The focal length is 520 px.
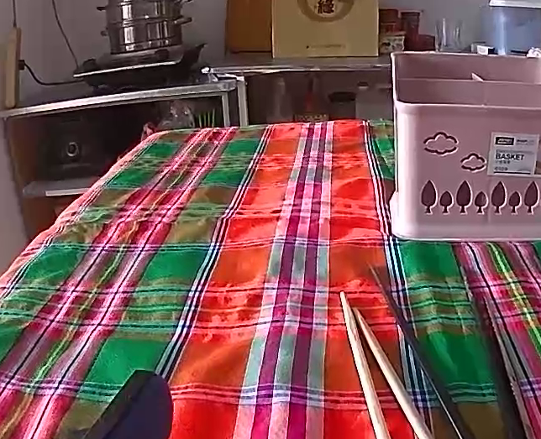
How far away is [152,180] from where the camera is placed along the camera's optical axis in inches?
22.41

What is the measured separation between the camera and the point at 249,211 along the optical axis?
1.542 ft

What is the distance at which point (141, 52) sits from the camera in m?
1.39

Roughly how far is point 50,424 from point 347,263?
22.7cm

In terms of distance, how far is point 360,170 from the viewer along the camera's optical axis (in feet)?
1.80

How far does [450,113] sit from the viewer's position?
35.5 cm

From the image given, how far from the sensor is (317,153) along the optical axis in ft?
2.07

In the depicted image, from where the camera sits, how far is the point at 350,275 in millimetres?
353

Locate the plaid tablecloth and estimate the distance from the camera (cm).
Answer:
[249, 316], 31.9 cm

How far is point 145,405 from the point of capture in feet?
0.33

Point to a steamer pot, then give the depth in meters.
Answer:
(146, 22), 1.418 meters

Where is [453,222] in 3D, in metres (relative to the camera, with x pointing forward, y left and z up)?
(0.389, -0.143, -0.002)

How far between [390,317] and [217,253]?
5.95 inches

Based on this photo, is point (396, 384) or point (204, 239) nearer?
point (396, 384)

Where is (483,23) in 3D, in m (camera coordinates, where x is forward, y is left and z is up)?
(1.583, -0.710, 0.691)

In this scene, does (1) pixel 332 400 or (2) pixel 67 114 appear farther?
(2) pixel 67 114

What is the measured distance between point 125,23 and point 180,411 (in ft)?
4.61

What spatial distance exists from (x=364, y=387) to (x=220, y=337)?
0.09m

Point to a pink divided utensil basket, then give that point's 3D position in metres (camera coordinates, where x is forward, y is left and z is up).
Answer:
(482, 165), at (0.367, -0.160, 0.042)

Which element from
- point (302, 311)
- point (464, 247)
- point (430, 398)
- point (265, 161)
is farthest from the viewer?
point (265, 161)
